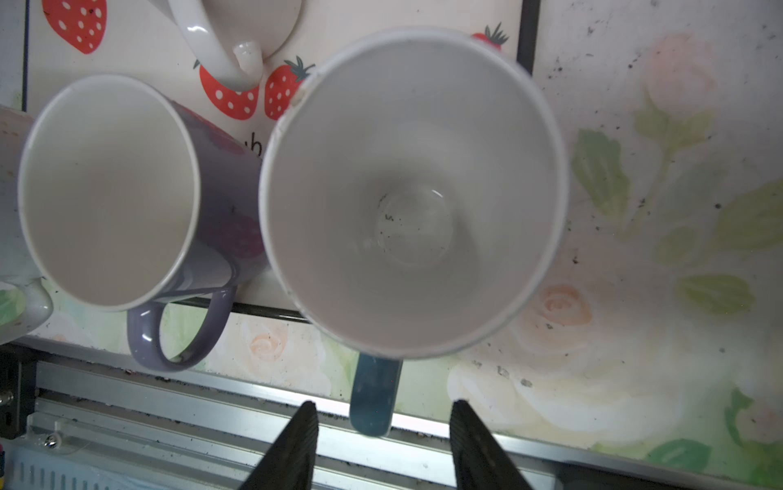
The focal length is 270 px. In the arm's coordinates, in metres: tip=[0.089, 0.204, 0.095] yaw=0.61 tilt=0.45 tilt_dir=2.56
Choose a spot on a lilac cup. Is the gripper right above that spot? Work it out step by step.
Lilac cup: at (111, 190)
Spot straight below the gripper: (381, 413)
Gap right in the image ≈ -0.144 m
Gap up in the image ≈ 0.081 m
Image right, in the arm's axes = (cos(yaw), sin(yaw)) = (cos(0.61), sin(0.61)) = (0.820, 0.573)
Image up, in the arm's axes = (-sin(yaw), cos(yaw)) = (-0.573, 0.820)
Move = gap right × image right + gap up × image up = -0.144 × (0.820, 0.573) + 0.081 × (-0.573, 0.820) = (-0.164, -0.016) m
New position = tip + move = (0.089, 0.204) + (-0.164, -0.016) = (-0.075, 0.188) m
Length of the move = √((-0.164)² + (-0.016)²) = 0.165 m
Lined up (within 0.02 m)? 0.165 ≥ 0.02, so no
